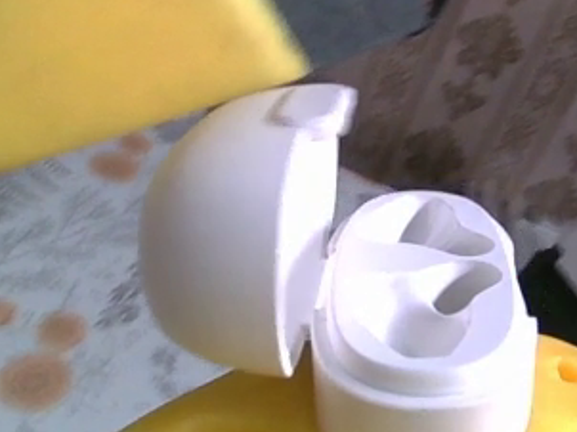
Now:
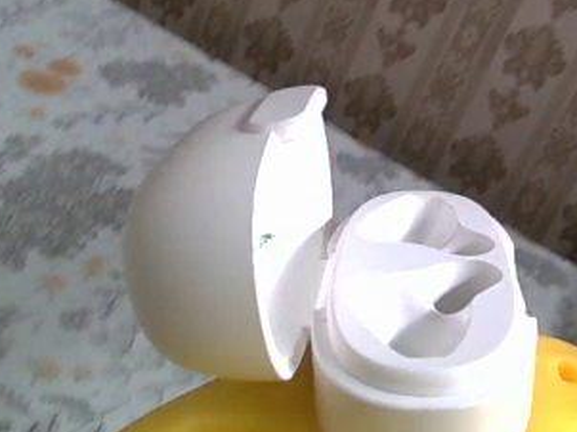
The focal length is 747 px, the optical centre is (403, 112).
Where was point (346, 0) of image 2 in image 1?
out of view
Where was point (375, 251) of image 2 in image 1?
on the gripper
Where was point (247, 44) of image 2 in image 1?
out of view
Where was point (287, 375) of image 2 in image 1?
on the gripper
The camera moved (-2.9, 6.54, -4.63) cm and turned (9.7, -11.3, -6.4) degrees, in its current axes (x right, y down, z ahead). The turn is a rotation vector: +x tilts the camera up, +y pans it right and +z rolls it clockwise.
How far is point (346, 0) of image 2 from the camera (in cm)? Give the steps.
Same point in image 1: out of view, so can't triangulate
Estimated depth ≈ 83.4 cm
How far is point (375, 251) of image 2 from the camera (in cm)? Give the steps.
Same point in image 1: it moves with the camera, so can't triangulate
Estimated depth ≈ 7.7 cm
